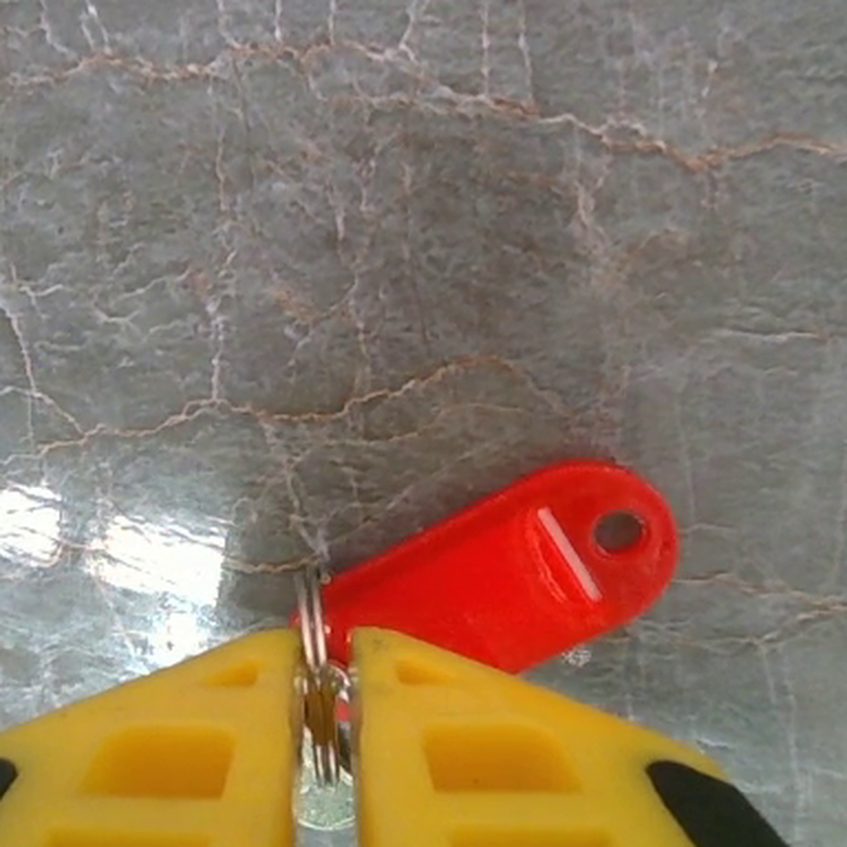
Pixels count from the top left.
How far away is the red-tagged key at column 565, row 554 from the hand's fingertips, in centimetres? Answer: 3 centimetres.
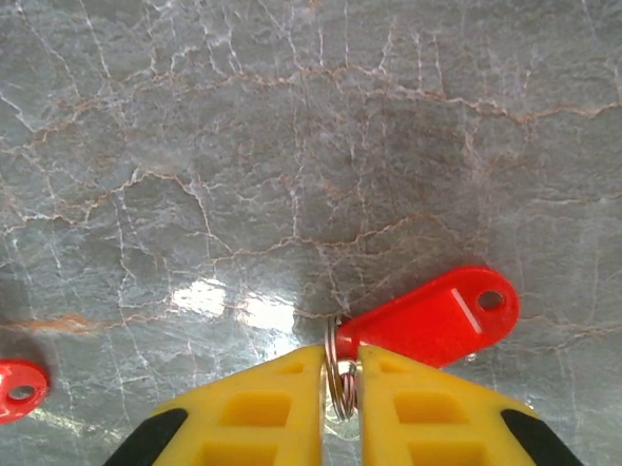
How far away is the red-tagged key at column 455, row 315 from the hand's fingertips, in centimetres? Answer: 3 centimetres.
